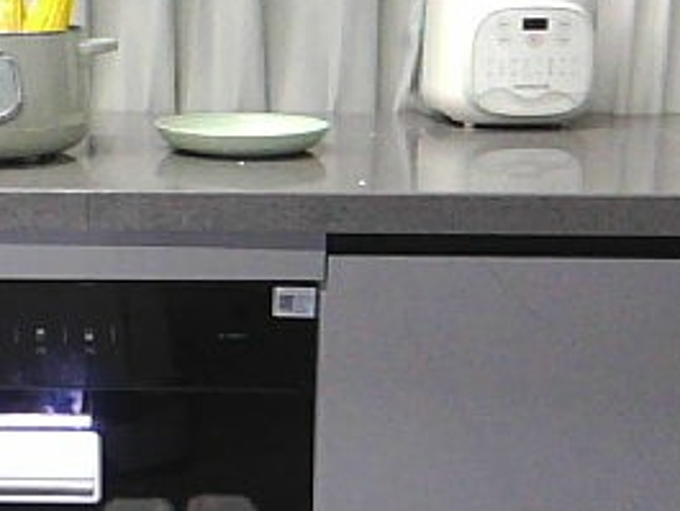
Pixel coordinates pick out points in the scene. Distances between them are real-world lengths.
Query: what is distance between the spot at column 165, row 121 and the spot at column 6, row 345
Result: Just about 371 mm.
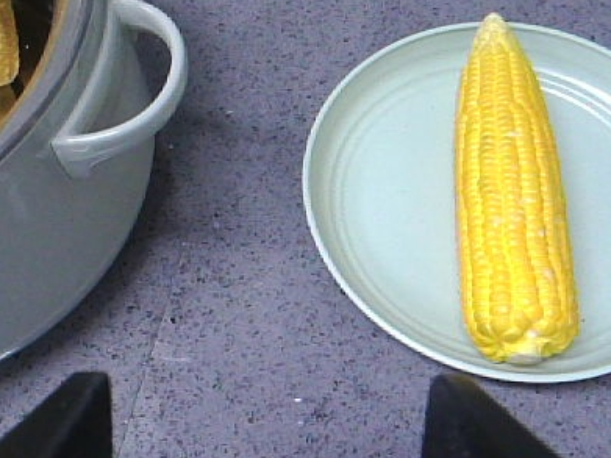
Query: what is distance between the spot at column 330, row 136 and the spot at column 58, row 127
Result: Just about 161 mm.
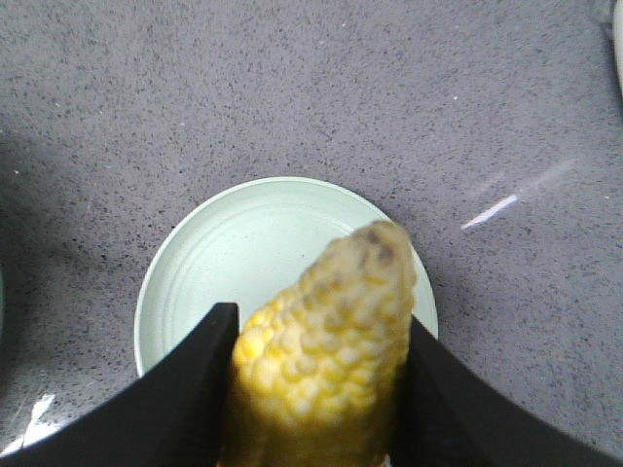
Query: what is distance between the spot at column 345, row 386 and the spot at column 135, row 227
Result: Just about 292 mm.
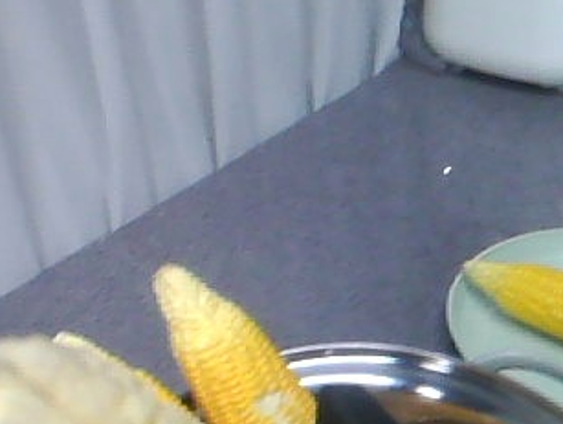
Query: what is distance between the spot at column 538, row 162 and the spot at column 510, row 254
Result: Just about 168 mm.
